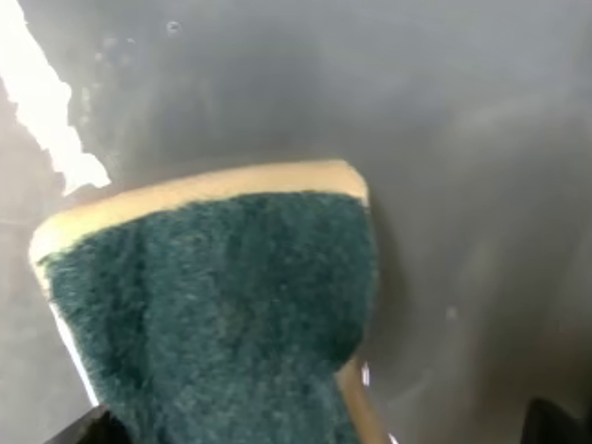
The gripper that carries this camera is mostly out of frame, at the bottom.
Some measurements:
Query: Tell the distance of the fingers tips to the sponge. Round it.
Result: 3 centimetres
